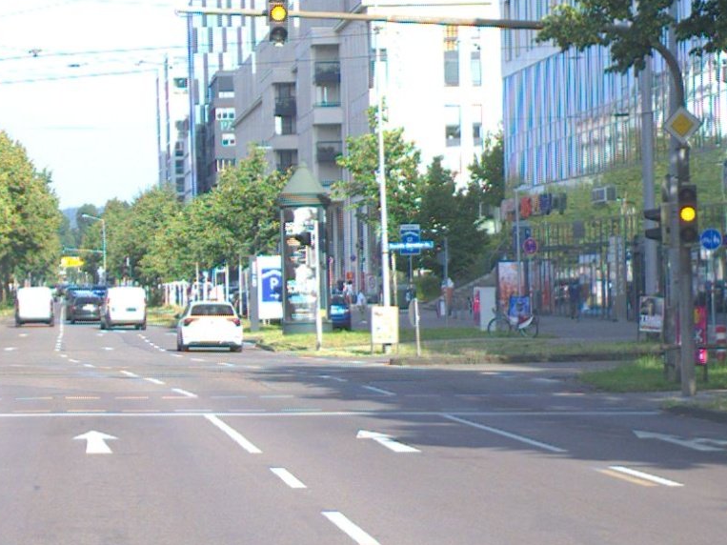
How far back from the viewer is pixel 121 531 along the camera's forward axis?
22.8 meters

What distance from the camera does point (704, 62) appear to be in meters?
39.0

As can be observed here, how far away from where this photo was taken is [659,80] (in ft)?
127

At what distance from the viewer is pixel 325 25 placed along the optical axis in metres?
45.6

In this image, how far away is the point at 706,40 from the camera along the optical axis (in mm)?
38267
